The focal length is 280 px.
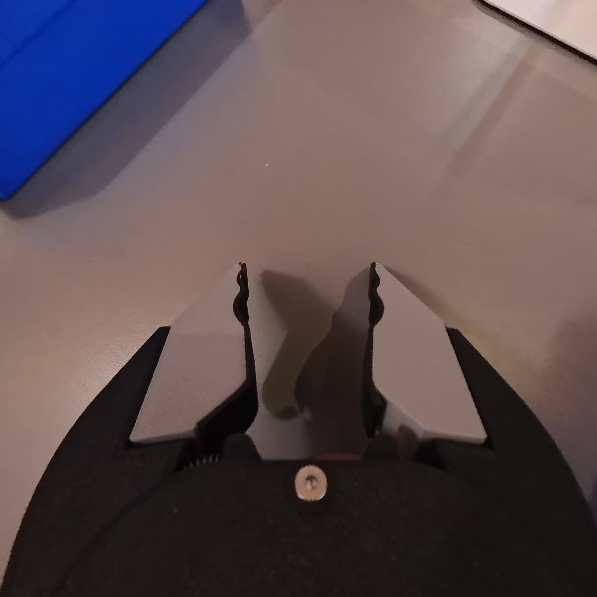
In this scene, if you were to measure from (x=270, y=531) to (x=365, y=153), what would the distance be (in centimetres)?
18.9

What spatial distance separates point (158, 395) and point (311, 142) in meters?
0.17

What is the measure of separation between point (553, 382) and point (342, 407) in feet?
0.33

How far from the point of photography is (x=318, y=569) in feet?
0.14

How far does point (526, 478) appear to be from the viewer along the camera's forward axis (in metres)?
0.05

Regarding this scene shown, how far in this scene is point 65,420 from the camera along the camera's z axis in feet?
0.53

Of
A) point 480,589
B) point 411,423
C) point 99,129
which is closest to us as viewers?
point 480,589

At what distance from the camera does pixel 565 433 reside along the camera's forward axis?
12.1 cm

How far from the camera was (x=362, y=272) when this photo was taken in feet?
0.51

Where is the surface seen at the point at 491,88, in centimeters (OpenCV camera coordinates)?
(12.5, -13.6, 17.1)

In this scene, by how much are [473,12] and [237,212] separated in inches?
8.76

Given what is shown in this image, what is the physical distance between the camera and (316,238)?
0.16 meters

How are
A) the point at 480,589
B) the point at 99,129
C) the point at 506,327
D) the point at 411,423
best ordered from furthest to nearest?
1. the point at 99,129
2. the point at 506,327
3. the point at 411,423
4. the point at 480,589

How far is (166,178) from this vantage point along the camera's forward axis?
0.19 meters

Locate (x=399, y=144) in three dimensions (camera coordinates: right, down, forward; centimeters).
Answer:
(6.4, -9.8, 17.1)

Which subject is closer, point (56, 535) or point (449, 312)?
point (56, 535)

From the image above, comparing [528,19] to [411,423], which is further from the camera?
[528,19]

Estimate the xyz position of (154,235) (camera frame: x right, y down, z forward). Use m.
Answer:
(-0.092, -0.041, 0.182)

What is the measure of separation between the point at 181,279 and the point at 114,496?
132 mm

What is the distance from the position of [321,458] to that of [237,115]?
0.22m

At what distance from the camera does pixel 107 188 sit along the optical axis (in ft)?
0.65

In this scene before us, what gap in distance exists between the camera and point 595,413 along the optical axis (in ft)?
0.40

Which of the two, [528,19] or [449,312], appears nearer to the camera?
[449,312]
